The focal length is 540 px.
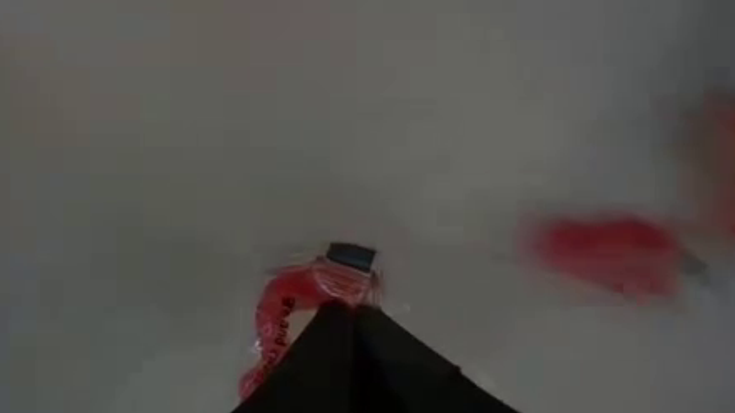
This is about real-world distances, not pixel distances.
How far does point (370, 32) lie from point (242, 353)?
4.47 inches

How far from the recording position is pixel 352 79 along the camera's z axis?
7.05 inches

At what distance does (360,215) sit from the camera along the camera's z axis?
17.8 centimetres

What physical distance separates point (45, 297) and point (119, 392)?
1.57 inches

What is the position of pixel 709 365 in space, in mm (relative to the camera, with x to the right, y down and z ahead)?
(114, 54, 190)

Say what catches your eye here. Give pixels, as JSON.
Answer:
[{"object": "red sweet", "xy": [289, 303]}]

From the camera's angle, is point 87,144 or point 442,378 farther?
point 87,144

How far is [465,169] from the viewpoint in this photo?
0.183m

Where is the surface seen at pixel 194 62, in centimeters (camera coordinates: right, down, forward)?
(-5.7, -4.7, 17.3)

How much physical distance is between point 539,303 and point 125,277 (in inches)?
5.39

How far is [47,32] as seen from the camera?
0.552 feet

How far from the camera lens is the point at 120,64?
17.1 centimetres

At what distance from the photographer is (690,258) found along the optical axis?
7.46 inches

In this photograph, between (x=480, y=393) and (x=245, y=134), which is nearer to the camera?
(x=480, y=393)

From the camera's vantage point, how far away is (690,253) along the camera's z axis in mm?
189

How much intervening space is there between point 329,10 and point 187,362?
125mm

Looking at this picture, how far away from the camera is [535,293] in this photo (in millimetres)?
184

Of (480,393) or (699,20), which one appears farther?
(699,20)
